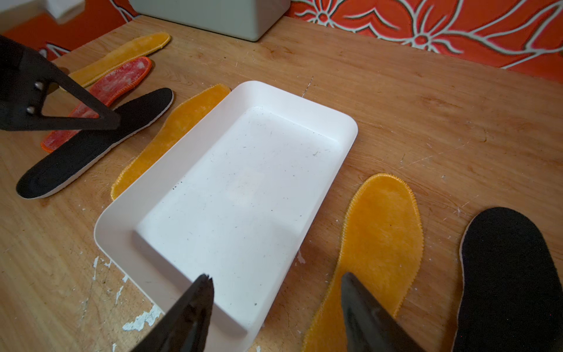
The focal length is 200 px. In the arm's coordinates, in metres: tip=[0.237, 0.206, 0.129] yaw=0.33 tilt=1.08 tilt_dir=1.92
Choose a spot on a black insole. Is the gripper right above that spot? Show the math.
Black insole: pixel (63, 165)
Spot straight below the gripper: (280, 302)
Error right in the picture ≈ -0.305 m
Error up in the picture ≈ 0.150 m
Picture right, in the arm's axes = (cos(yaw), sin(yaw)) = (cos(0.33), sin(0.33)) = (0.946, 0.324)
Picture up, in the arm's axes = (-sin(yaw), cos(yaw)) = (-0.324, 0.946)
Move = error right × picture right + error up × picture up = -0.305 × (0.946, 0.324) + 0.150 × (-0.324, 0.946) = (-0.337, 0.043) m
Target = tip + move = (0.237, 0.206) + (-0.337, 0.043) = (-0.100, 0.249) m
Length of the move = √((-0.337)² + 0.043²) = 0.340 m
Lined up (within 0.02 m)? 0.340 ≥ 0.02, so no
